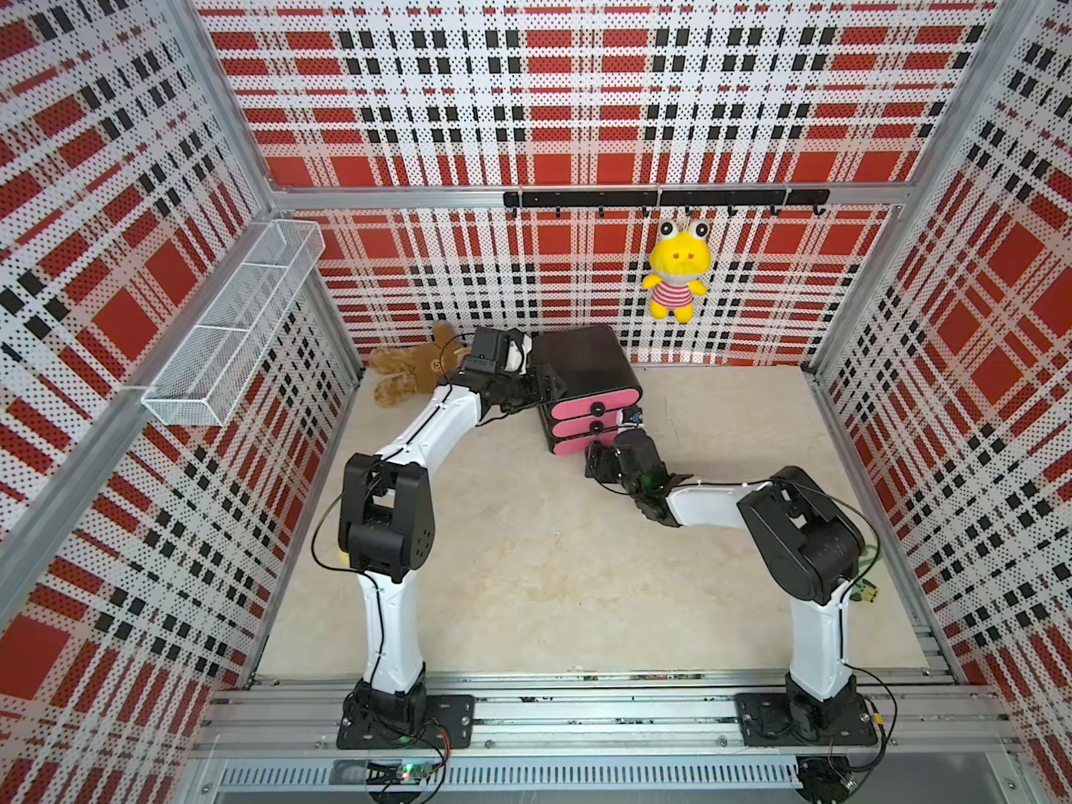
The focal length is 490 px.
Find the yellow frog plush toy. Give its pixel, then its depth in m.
(679, 255), 0.937 m
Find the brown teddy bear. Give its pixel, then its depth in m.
(406, 372), 1.148 m
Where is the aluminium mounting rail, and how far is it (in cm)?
(608, 715), 76.4 cm
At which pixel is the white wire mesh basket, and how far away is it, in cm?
(245, 310), 80.3 cm
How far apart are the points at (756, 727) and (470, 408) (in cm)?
63.8
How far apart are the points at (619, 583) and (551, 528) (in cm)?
16.9
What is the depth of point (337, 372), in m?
1.218
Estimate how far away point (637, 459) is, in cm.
78.2
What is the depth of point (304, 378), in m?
1.065
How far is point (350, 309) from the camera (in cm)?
115.1
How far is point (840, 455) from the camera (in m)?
1.092
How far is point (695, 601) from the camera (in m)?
0.875
